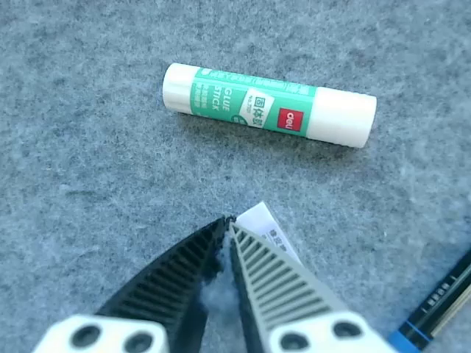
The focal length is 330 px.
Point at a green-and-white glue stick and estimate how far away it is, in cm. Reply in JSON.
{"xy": [316, 113], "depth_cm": 12.5}
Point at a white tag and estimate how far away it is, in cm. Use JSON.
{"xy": [257, 218], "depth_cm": 13.9}
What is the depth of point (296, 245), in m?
0.136
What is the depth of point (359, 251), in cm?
13.1
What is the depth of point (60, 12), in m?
0.161
